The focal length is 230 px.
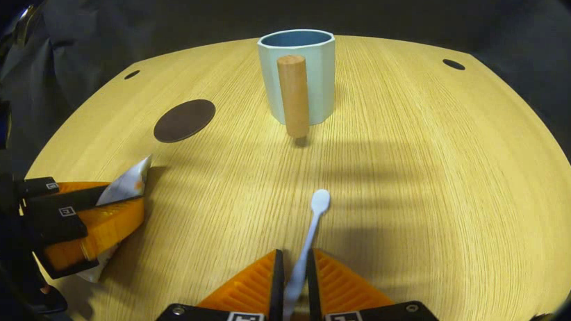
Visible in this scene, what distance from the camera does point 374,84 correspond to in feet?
0.962

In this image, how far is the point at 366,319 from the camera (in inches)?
2.39

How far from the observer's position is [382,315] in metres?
0.062

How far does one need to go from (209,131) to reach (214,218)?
0.127 meters

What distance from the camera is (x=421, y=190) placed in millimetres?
168

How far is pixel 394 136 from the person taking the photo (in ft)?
0.707

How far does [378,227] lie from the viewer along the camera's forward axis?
152 millimetres

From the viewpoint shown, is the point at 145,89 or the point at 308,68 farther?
the point at 145,89

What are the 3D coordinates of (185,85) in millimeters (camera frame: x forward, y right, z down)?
(369, -190, -161)

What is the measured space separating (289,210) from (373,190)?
7.3 cm

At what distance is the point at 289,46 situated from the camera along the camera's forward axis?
0.212m

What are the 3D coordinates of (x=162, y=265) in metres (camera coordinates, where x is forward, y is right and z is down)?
(0.146, -0.104, 0.099)

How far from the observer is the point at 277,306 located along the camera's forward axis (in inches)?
3.34

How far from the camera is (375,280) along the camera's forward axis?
0.409 feet

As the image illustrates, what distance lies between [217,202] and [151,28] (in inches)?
27.58

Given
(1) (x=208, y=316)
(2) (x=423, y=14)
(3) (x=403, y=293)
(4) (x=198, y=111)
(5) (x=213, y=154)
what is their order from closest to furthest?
1. (1) (x=208, y=316)
2. (3) (x=403, y=293)
3. (5) (x=213, y=154)
4. (4) (x=198, y=111)
5. (2) (x=423, y=14)

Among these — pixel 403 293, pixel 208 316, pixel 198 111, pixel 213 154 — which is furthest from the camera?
pixel 198 111

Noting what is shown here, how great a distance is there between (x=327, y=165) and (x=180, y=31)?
0.647 meters

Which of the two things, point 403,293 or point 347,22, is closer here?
point 403,293

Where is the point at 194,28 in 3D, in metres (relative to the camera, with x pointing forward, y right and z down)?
(0.502, -0.269, -0.434)

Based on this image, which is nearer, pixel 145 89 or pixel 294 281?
pixel 294 281

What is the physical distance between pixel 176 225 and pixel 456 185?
0.260 meters

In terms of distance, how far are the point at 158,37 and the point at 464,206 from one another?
33.25 inches
